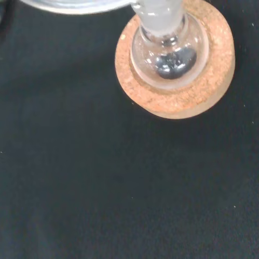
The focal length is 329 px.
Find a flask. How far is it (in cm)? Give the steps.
Position in the image: (166, 51)
Edges: (132, 45), (208, 45)
Span in the image = 208 − 132 = 76 px
Actual span ≈ 4.9 cm
Distance from the camera = focal length × actual span ÷ span in the image = 329 × 4.9 ÷ 76 = 21.2 cm
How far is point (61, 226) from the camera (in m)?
0.264
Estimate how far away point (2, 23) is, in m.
0.314
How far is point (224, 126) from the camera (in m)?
0.229
